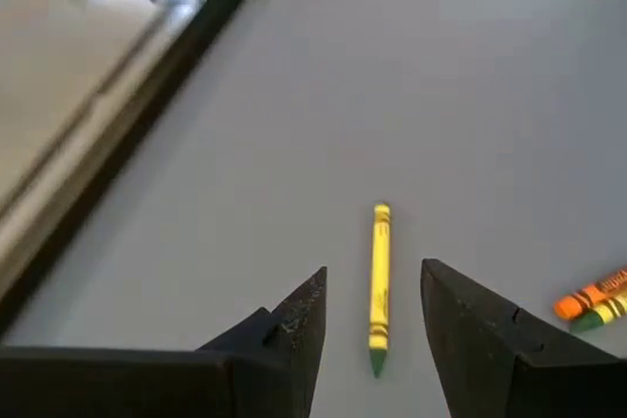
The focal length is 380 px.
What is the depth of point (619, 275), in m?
0.178
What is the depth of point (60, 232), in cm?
22.4
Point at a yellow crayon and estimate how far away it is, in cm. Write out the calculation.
Pixel: (380, 285)
Edge pixels: (377, 376), (381, 205)
Size in the image = √((381 - 377)² + (376 - 205)²) = 171 px
Real size ≈ 8.8 cm
Distance from the camera = focal length × real size / size in the image = 380 × 8.8 / 171 = 19.6 cm
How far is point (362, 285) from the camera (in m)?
0.197
